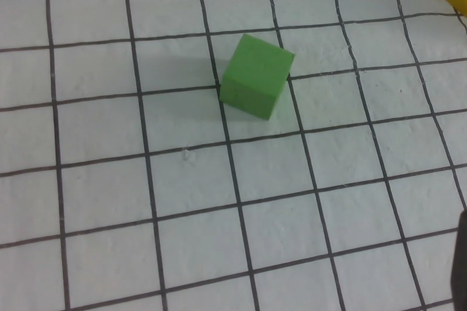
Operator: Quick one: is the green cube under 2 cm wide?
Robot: No.
